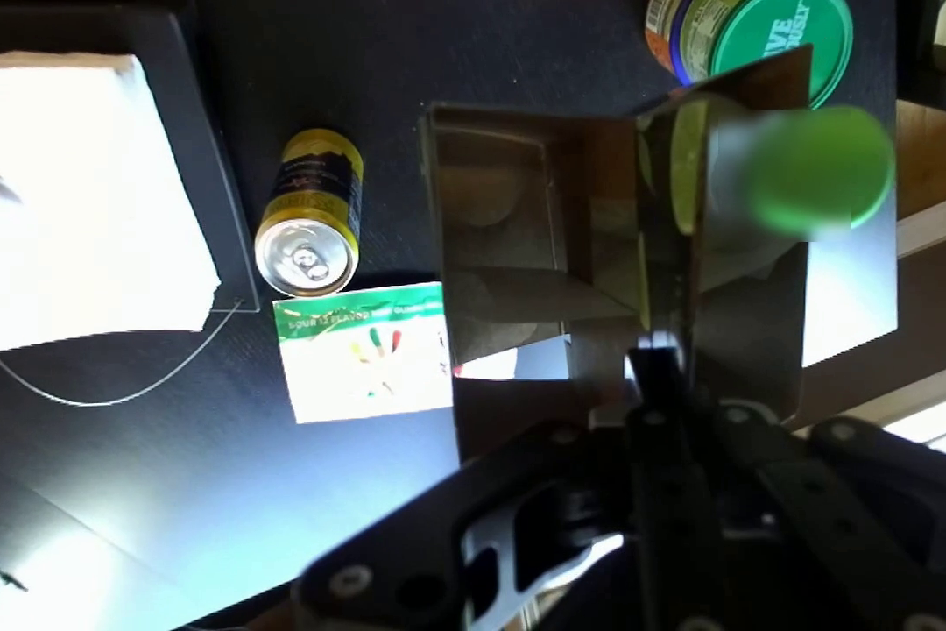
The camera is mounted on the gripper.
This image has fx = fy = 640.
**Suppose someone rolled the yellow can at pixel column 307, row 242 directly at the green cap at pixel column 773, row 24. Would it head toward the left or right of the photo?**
Right.

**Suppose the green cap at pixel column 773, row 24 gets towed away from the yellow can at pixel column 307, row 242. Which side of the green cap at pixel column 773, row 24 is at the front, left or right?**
Right.

